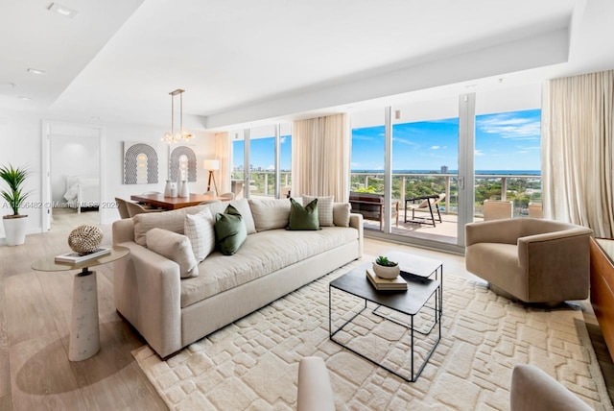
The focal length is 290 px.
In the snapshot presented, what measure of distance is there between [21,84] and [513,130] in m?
6.27

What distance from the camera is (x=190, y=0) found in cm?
234

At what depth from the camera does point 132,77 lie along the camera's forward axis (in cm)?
414

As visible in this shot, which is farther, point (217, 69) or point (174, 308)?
point (217, 69)

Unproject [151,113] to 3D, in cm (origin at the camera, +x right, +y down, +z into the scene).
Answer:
(-340, -200, 636)

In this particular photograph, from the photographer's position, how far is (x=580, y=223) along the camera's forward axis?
10.6 ft

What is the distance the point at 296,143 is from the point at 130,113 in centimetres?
359

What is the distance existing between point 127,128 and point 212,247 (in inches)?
234

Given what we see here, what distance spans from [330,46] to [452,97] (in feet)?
6.96

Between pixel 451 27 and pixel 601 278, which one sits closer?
pixel 601 278

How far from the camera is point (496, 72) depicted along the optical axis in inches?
127

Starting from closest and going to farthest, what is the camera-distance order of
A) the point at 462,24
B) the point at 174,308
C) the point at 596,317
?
the point at 174,308 → the point at 596,317 → the point at 462,24

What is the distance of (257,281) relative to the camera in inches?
94.3

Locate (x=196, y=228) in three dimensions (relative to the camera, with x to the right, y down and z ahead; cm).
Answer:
(-87, 18, 230)

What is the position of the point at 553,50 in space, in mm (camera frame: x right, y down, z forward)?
(2441, -1537, 2893)

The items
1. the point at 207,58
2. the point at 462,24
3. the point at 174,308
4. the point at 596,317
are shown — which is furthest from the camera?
the point at 207,58

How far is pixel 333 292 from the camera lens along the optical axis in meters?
2.86

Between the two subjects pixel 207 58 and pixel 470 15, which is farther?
pixel 207 58

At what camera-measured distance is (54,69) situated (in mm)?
3070

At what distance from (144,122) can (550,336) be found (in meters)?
7.97

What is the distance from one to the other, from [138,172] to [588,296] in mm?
8018

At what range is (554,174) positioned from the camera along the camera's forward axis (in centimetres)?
337

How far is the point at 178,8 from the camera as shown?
2.45 metres
